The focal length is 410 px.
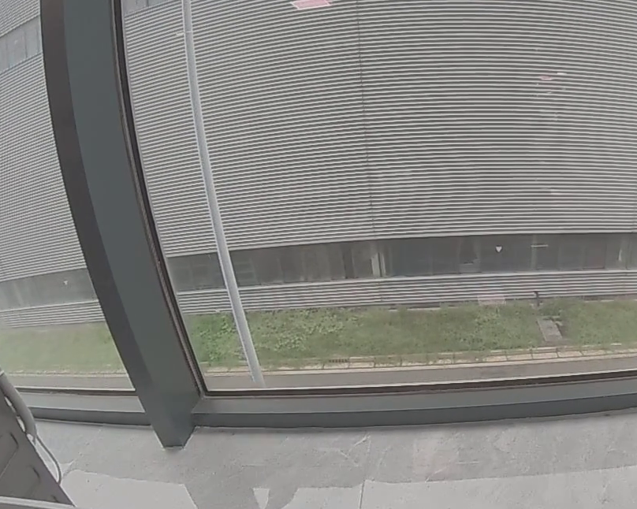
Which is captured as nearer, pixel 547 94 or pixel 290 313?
pixel 547 94

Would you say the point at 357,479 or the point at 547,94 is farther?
the point at 357,479

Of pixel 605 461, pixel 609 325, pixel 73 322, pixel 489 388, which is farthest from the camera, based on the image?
pixel 73 322

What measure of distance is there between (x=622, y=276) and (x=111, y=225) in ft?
3.616

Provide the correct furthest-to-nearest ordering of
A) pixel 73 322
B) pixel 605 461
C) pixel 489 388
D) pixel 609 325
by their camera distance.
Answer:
pixel 73 322 → pixel 489 388 → pixel 609 325 → pixel 605 461

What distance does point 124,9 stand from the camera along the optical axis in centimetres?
85.0

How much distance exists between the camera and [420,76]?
754mm

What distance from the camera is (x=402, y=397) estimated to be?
3.102ft

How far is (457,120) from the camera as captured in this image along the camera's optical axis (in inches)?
29.93

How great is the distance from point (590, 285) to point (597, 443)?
36.8 centimetres

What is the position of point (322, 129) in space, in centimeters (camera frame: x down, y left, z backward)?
(-24.8, -0.2, -82.9)

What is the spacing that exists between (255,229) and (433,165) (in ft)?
1.319

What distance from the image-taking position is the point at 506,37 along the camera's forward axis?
0.691 meters

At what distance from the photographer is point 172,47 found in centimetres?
85.6

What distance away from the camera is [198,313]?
103.0 centimetres

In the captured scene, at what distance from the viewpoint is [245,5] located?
79.5cm

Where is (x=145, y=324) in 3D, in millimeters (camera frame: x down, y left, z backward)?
(143, 389, -919)

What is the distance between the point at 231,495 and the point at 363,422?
0.345 meters

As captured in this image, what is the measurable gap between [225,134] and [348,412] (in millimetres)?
673

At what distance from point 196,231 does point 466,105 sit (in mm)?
634

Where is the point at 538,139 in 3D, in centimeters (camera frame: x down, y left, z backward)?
(-24.2, -41.6, -72.8)

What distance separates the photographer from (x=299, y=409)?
0.980 meters

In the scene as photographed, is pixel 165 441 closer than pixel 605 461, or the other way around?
pixel 605 461
